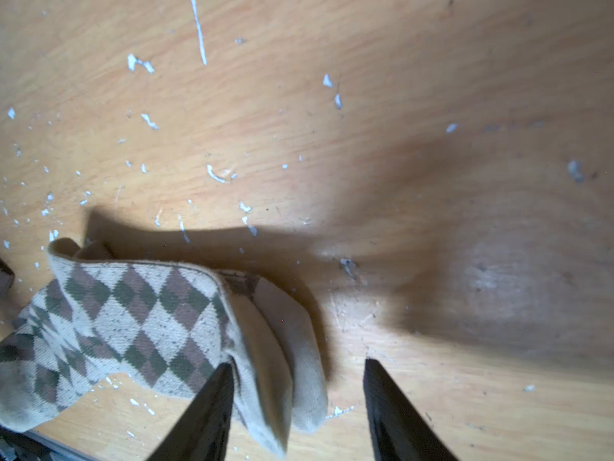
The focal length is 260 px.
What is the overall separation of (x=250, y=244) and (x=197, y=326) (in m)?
0.051

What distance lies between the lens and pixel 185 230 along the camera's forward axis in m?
0.133

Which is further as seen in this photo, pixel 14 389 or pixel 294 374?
pixel 14 389

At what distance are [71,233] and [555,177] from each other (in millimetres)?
252

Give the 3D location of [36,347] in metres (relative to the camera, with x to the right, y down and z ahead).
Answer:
(-0.225, 0.091, 0.200)

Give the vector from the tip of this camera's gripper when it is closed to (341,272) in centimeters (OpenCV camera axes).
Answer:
(2.0, -3.4, 1.6)

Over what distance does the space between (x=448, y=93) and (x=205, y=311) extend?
0.429 feet

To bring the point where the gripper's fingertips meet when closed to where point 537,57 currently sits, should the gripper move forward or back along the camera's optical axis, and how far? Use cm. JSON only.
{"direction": "back", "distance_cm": 2.0}

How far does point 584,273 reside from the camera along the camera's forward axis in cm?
8.6

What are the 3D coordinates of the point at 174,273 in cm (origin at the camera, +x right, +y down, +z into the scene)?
(-6.8, 2.1, 12.8)

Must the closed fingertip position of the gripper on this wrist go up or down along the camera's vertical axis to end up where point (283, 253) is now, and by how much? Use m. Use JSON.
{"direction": "up", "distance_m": 0.040}

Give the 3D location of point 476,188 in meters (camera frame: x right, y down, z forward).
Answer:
(0.055, -0.013, 0.089)

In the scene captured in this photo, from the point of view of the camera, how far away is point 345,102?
0.093m

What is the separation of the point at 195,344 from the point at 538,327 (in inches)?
5.76

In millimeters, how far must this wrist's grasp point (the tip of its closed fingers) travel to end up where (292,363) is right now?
25

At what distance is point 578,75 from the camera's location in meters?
0.074

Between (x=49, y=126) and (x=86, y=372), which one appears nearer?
(x=49, y=126)

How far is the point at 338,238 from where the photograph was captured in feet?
0.353

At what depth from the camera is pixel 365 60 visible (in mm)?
88

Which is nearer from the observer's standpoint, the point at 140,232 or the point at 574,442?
the point at 574,442

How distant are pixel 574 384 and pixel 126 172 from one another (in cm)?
21.2

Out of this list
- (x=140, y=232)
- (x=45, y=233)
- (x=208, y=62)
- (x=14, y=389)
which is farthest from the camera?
(x=14, y=389)

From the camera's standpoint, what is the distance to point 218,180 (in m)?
0.118

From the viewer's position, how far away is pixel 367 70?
0.089 m

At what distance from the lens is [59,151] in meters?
0.149

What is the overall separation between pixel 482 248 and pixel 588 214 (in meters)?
0.027

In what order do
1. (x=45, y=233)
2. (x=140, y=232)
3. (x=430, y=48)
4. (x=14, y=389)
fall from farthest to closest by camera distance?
(x=14, y=389)
(x=45, y=233)
(x=140, y=232)
(x=430, y=48)
